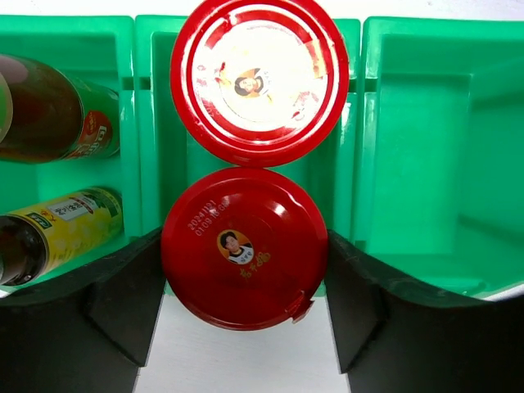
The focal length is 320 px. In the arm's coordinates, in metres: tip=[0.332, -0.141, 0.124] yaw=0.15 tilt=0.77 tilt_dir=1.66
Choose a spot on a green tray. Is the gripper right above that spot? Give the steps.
Green tray: pixel (90, 48)
Spot straight below the gripper: (244, 235)
Error right in the picture ≈ -0.088 m
Error up in the picture ≈ 0.100 m
Picture right, in the arm's axes = (cos(yaw), sin(yaw)) = (cos(0.15), sin(0.15)) = (0.989, 0.149)
Picture up, in the arm's axes = (-sin(yaw), cos(yaw)) = (-0.149, 0.989)
Move = error right × picture right + error up × picture up = -0.088 × (0.989, 0.149) + 0.100 × (-0.149, 0.989) = (-0.102, 0.086) m
New position = tip + move = (0.332, -0.141) + (-0.102, 0.086) = (0.230, -0.055) m
Length of the move = √((-0.102)² + 0.086²) = 0.133 m
Lined up (within 0.02 m)? 0.133 ≥ 0.02, so no
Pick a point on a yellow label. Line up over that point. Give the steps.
Yellow label: pixel (75, 223)
Spot straight below the gripper: (244, 235)
Error right in the picture ≈ -0.099 m
Error up in the picture ≈ -0.001 m
Picture right, in the arm's axes = (cos(yaw), sin(yaw)) = (cos(0.15), sin(0.15)) = (0.989, 0.149)
Picture up, in the arm's axes = (-sin(yaw), cos(yaw)) = (-0.149, 0.989)
Move = error right × picture right + error up × picture up = -0.099 × (0.989, 0.149) + (-0.001) × (-0.149, 0.989) = (-0.098, -0.016) m
New position = tip + move = (0.332, -0.141) + (-0.098, -0.016) = (0.234, -0.157) m
Length of the move = √((-0.098)² + (-0.016)²) = 0.099 m
Lined up already (within 0.02 m)? 0.099 ≥ 0.02, so no
